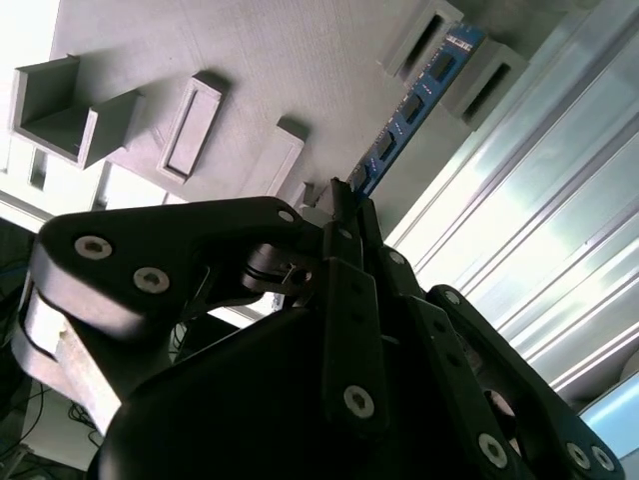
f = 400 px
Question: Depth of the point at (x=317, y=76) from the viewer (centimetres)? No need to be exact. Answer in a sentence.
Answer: It's about 20cm away.

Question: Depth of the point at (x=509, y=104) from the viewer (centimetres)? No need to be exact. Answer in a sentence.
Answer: It's about 20cm away.

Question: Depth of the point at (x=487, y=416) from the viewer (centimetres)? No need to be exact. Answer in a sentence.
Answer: It's about 7cm away.

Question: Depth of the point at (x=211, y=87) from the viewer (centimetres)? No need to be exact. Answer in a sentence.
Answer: It's about 19cm away.

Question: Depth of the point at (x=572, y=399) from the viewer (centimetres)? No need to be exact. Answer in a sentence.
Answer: It's about 31cm away.

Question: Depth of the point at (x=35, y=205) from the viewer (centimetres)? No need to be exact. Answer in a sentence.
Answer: It's about 26cm away.

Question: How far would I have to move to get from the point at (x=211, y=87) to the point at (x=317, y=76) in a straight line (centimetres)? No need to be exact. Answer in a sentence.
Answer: They're about 5cm apart.

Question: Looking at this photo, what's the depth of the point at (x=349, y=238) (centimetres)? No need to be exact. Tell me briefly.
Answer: 12cm or so.

